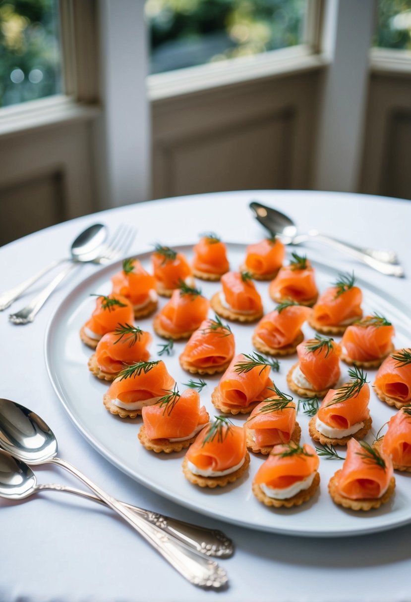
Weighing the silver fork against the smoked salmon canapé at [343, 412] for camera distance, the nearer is the smoked salmon canapé.
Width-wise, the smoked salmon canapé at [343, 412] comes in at 4.2 cm.
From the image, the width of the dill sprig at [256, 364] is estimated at 1.8 cm.
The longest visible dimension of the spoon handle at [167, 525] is 13.8 cm.
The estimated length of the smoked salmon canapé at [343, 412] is 6.2 cm.
